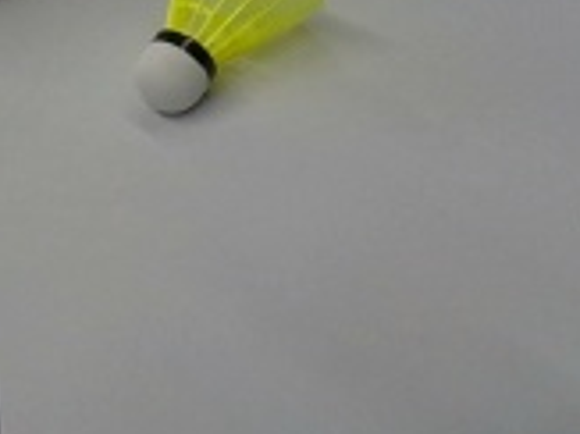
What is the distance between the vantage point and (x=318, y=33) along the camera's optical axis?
1.080 ft

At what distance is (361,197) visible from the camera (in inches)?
9.93

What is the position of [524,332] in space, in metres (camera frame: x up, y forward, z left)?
(-0.031, 0.206, -0.063)

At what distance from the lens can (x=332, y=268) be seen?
23.1 centimetres

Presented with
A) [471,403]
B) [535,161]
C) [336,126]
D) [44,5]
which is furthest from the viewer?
[44,5]

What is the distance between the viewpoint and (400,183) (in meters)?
0.26

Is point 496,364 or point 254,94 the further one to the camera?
point 254,94

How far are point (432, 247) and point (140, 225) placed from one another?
3.70 inches

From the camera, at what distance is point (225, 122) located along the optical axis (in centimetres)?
29.0

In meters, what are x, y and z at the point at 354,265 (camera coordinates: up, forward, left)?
(-0.015, 0.231, -0.019)

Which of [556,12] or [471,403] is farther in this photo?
[556,12]

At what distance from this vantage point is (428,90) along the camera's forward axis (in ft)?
0.96

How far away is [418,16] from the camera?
33.1cm

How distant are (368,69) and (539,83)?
6.5 cm

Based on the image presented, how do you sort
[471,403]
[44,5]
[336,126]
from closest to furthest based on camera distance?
[471,403]
[336,126]
[44,5]

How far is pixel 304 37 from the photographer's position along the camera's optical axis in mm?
327

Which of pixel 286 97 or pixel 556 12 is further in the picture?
pixel 556 12

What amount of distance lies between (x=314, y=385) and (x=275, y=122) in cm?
11.7

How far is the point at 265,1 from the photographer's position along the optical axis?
0.969 ft

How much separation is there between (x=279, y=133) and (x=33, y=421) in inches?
5.20

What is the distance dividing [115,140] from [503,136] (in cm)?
13.9

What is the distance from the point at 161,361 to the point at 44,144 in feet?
0.39

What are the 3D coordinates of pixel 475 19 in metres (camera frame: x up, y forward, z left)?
(0.082, 0.325, -0.077)
